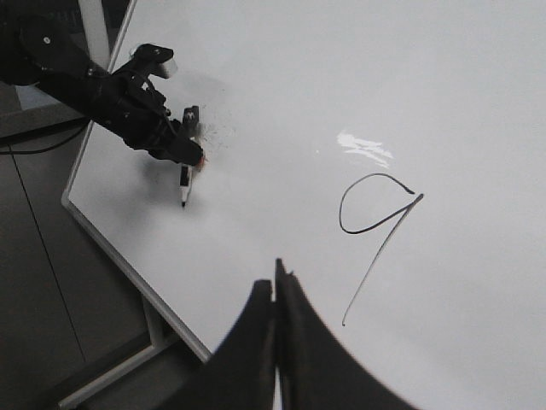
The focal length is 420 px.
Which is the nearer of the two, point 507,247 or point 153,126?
point 507,247

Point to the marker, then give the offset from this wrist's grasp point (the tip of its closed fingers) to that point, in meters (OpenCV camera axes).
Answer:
(185, 190), offset (-0.127, -0.038, 0.497)

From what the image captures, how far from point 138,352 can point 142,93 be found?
106.9cm

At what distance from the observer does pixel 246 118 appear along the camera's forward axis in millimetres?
562

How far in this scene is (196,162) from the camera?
590mm

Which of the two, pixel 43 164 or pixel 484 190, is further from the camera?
pixel 43 164

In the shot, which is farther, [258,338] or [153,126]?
[153,126]

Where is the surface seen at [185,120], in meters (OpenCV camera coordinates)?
(-0.121, -0.107, 0.600)

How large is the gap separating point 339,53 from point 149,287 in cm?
44.0

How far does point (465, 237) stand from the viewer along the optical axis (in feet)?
1.225

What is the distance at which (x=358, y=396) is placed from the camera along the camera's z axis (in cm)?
6.3

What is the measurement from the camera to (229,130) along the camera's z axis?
1.903ft

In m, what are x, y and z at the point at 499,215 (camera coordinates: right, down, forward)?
(0.193, 0.017, 0.357)

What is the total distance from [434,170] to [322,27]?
223mm

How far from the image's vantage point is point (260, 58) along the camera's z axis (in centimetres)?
55.7

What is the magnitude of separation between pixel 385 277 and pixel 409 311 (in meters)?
0.038

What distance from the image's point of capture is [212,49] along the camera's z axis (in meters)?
0.621

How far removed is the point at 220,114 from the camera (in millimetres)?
595
